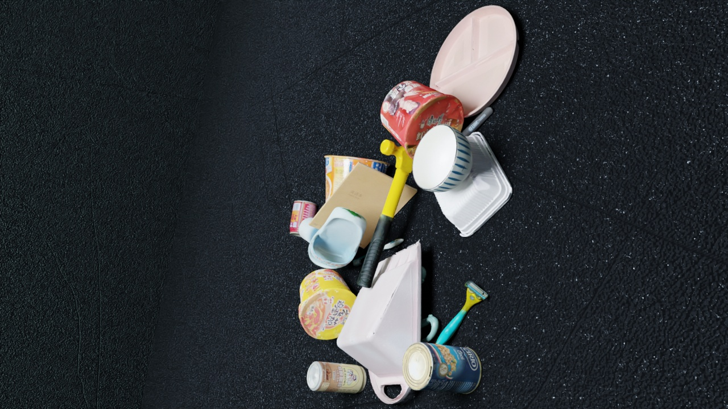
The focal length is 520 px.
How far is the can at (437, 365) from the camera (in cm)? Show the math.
Opposite edges: (402, 365), (481, 370)
Real size ≈ 12.9 cm
Apparent size = sqrt((481 - 402)^2 + (370 - 365)^2) = 79 px
Distance from the camera = focal length * real size / apparent size = 520 * 12.9 / 79 = 84.9 cm
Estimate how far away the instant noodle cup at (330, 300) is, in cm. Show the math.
Opposite edges: (327, 269), (327, 340)
Real size ≈ 16.3 cm
Apparent size = 340 - 269 = 71 px
Distance from the camera = focal length * real size / apparent size = 520 * 16.3 / 71 = 119.4 cm
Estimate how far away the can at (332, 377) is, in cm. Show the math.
Opposite edges: (306, 375), (366, 380)
Real size ≈ 12.6 cm
Apparent size = sqrt((366 - 306)^2 + (380 - 375)^2) = 60 px
Distance from the camera = focal length * real size / apparent size = 520 * 12.6 / 60 = 109.2 cm
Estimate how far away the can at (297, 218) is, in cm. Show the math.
Opposite edges: (299, 200), (299, 235)
Real size ≈ 10.0 cm
Apparent size = 235 - 200 = 35 px
Distance from the camera = focal length * real size / apparent size = 520 * 10.0 / 35 = 148.6 cm
